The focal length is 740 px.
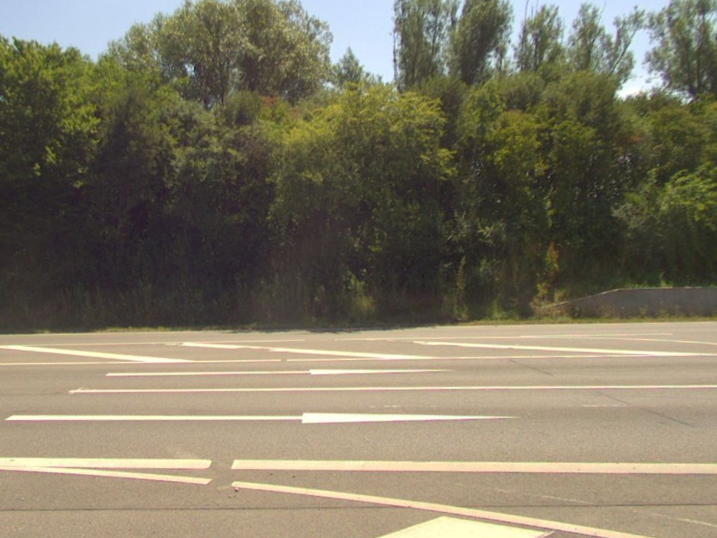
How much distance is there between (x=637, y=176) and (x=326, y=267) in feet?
35.0

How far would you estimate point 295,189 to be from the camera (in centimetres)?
2231

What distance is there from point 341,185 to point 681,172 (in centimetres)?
1089

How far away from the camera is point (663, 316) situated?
2270 centimetres

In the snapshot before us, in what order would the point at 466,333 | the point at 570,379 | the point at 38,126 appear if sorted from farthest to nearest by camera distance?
the point at 38,126 → the point at 466,333 → the point at 570,379

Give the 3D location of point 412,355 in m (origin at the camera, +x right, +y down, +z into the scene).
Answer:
(0.87, 1.43, 13.23)

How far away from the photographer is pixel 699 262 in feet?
80.9

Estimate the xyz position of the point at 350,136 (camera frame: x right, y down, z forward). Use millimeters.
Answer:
(-271, -3739, 21836)

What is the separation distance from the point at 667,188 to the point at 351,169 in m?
9.94

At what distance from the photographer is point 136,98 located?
78.0 feet

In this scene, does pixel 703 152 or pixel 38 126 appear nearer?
pixel 38 126

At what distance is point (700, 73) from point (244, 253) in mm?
24266

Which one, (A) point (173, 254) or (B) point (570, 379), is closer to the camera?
(B) point (570, 379)

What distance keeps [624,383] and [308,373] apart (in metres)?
3.94

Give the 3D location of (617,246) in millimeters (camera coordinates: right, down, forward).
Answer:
(7696, -703, 24679)

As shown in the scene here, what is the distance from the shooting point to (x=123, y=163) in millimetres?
22726

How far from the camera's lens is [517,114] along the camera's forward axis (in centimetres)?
2726

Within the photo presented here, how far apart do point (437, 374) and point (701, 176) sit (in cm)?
1858

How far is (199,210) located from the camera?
2359 cm

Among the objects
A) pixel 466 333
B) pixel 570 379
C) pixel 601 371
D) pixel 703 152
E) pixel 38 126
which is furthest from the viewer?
pixel 703 152

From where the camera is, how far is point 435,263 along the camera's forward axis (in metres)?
24.2

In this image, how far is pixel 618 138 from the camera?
87.0 ft
